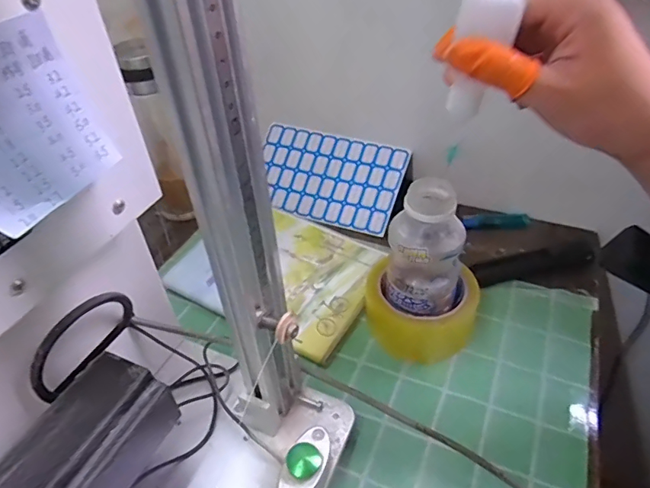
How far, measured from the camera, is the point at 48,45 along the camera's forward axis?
0.215 m

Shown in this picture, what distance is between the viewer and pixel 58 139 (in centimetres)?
22.3

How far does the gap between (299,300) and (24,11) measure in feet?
1.089

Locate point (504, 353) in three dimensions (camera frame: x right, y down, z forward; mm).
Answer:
(166, 101, 437)

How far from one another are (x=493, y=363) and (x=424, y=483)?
0.426 ft

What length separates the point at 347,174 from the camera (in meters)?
0.605

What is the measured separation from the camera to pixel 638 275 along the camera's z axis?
0.334 m

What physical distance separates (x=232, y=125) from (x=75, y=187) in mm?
85

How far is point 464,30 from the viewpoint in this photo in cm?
28.1

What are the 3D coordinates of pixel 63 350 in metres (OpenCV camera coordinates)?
(-0.175, 0.071, 0.316)

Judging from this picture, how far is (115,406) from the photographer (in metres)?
0.277

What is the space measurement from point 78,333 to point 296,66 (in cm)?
42.0

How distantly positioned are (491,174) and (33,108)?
48.4cm

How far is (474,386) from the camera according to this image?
16.22 inches

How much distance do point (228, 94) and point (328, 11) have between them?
0.393 meters

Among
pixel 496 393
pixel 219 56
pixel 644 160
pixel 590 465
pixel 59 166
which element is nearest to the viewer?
pixel 219 56

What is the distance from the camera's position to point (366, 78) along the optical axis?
571 mm

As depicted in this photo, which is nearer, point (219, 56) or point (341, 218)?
point (219, 56)

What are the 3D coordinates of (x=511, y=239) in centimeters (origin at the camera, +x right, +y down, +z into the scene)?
(21.7, -0.5, 54.9)

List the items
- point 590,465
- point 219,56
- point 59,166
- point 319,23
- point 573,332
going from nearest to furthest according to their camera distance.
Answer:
point 219,56, point 59,166, point 590,465, point 573,332, point 319,23

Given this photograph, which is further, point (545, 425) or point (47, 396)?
point (545, 425)

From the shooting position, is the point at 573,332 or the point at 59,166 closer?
the point at 59,166

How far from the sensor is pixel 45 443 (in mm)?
260
